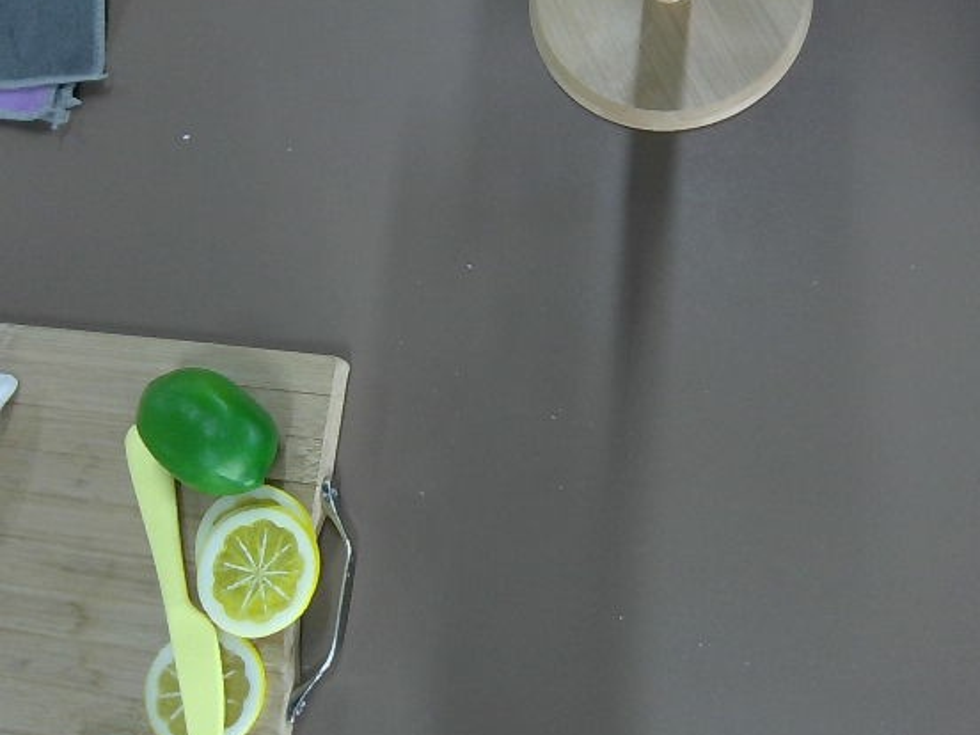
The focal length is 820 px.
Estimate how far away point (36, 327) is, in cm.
43.4
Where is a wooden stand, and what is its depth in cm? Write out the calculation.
Pixel: (661, 41)
Endpoints: (537, 41), (803, 41)
Size in pixels = 803 − 537 = 266 px
Actual size ≈ 14.0 cm
Distance = focal length × actual size ÷ size in pixels = 820 × 14.0 ÷ 266 = 43.2 cm
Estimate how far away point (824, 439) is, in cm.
40.1
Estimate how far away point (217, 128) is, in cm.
46.0
